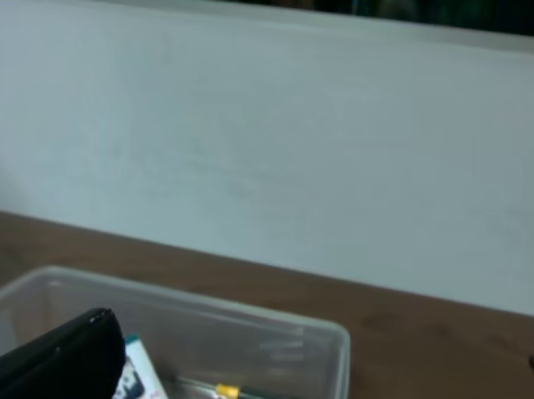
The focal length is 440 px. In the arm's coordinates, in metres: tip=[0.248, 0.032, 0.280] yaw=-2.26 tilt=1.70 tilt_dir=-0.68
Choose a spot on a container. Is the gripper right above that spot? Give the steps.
Container: at (218, 341)
Spot straight below the gripper: below the image
Gap right in the image ≈ -0.082 m
Gap up in the image ≈ 0.284 m
Image right, in the arm's axes = (cos(yaw), sin(yaw)) = (cos(-2.26), sin(-2.26)) = (-0.636, -0.772)
Image up, in the arm's axes = (-sin(yaw), cos(yaw)) = (0.772, -0.636)
Move = gap right × image right + gap up × image up = -0.082 × (-0.636, -0.772) + 0.284 × (0.772, -0.636) = (0.271, -0.117) m
Target = tip + move = (0.248, 0.032) + (0.271, -0.117) = (0.519, -0.085) m
Distance to move = √(0.271² + (-0.117)²) = 0.295 m
Lined up (within 0.02 m)? 0.295 ≥ 0.02, so no
